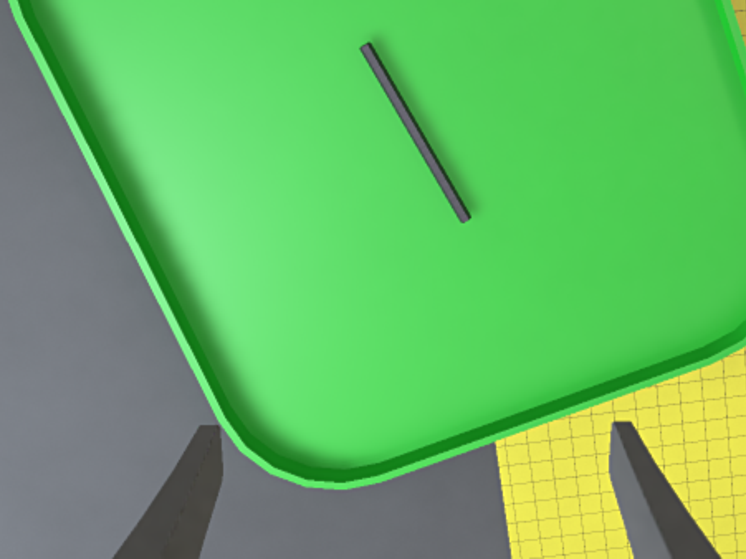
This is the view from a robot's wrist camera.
Input: What distance is the tray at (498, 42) from the robot's fingertips in cm? Digits only.
Output: 21.4
Input: gripper has to go left to reach point (316, 316)?
Output: Yes
Input: Along the gripper's axis, how far is the driver bit ahead of the jaws in cm? Digits only.
Output: 20.4
Input: How far in front of the tool tip does point (316, 316) sit along the gripper's pointing direction, ignoring sideways offset in cm? Digits only.
Output: 20.6
Input: Give the two-axis move, ignoring depth, that centers the gripper on the driver bit. Answer in cm.
Output: left by 0.0 / up by 0.1
